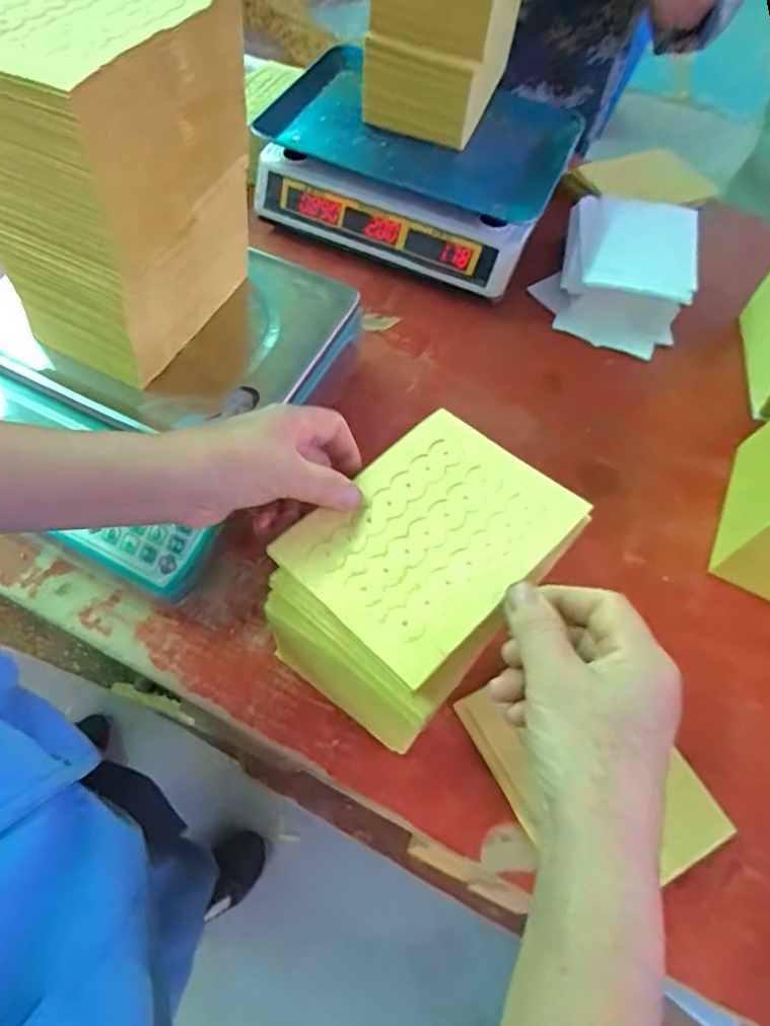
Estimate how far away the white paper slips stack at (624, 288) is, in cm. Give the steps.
Opposite edges: (528, 288), (697, 288)
True size ≈ 20.0 cm
Size in pixels = 697 - 528 = 169 px
Focal length ≈ 570 px
Depth = focal length · true size / size in pixels = 570 · 20.0 / 169 = 67.5 cm
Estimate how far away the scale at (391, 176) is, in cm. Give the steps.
Opposite edges: (260, 113), (544, 210)
True size ≈ 37.1 cm
Size in pixels = √((544 - 260)² + (210 - 113)²) = 300 px
Depth = focal length · true size / size in pixels = 570 · 37.1 / 300 = 70.5 cm
